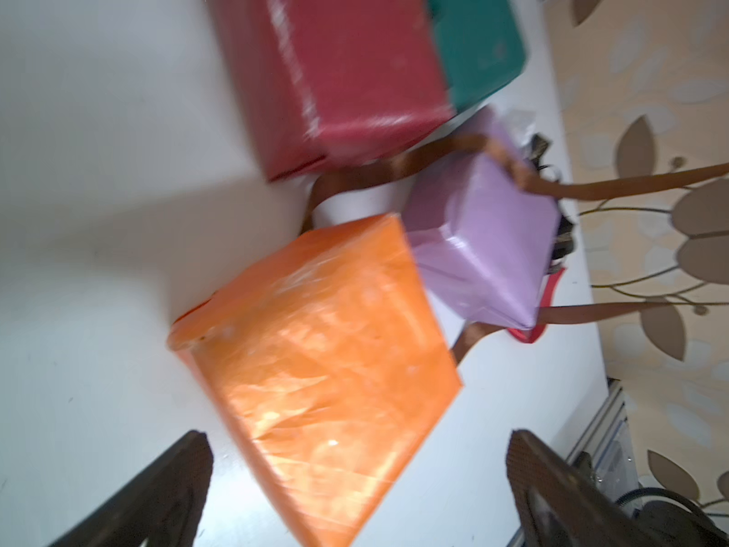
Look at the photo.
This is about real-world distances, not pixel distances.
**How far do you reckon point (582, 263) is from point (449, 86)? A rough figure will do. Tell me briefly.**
They're about 17 inches apart.

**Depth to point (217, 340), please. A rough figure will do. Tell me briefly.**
Depth: 5 inches.

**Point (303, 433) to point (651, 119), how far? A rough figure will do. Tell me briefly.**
approx 28 inches

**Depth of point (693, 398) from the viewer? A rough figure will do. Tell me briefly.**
22 inches.

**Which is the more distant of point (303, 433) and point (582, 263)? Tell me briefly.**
Point (582, 263), I'd say.

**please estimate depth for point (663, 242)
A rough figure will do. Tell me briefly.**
That's 21 inches.

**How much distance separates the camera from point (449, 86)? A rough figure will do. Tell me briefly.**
11 inches or so.

